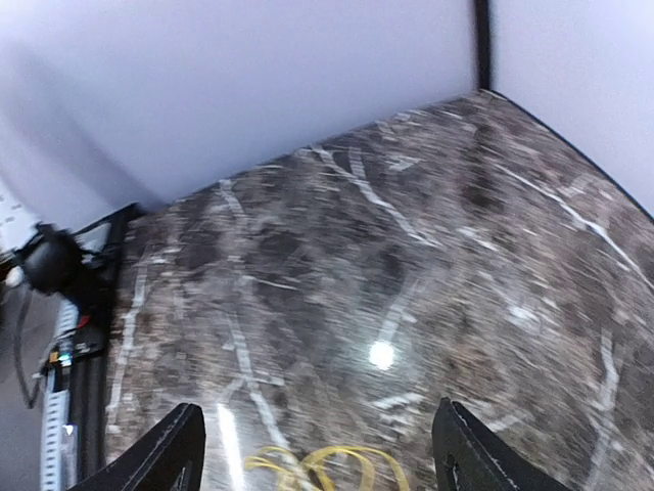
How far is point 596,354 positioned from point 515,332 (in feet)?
0.285

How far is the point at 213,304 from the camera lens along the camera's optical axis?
0.397 metres

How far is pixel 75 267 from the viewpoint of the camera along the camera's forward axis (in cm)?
37.0

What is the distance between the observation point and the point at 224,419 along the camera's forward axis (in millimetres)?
301

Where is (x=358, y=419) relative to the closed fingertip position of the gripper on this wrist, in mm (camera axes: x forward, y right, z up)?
(181, 35, -97)

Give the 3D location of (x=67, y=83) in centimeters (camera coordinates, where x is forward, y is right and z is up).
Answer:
(41.4, -39.4, 25.7)

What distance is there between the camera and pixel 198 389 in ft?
1.077

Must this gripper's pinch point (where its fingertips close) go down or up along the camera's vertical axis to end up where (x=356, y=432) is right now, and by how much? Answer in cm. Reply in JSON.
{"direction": "down", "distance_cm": 10.6}

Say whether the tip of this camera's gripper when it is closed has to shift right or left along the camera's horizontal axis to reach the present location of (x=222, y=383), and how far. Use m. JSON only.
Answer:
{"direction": "left", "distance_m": 0.097}

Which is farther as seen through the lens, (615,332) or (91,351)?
(91,351)

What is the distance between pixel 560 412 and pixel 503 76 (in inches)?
22.82

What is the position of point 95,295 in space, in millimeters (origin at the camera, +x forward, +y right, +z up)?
(419, -310, -68)

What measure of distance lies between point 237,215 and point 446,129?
0.347 meters

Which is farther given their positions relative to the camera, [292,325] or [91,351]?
[91,351]

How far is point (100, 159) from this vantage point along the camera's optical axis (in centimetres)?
52.5

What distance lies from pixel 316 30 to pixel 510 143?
1.128 ft

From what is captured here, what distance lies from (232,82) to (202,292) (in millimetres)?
330

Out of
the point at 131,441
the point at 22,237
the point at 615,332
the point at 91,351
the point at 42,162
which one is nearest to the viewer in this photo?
the point at 615,332

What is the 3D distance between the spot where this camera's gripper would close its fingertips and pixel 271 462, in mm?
223

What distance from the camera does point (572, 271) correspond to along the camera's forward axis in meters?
0.302

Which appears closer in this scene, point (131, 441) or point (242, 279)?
point (131, 441)

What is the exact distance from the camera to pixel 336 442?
0.266m

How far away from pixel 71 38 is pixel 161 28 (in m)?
0.146

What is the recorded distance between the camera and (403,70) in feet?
1.842

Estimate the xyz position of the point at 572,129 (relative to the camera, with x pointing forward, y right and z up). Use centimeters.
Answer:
(43.0, 40.3, 18.4)

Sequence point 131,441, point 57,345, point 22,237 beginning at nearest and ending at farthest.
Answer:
point 131,441 < point 22,237 < point 57,345

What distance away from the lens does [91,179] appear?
0.545 meters
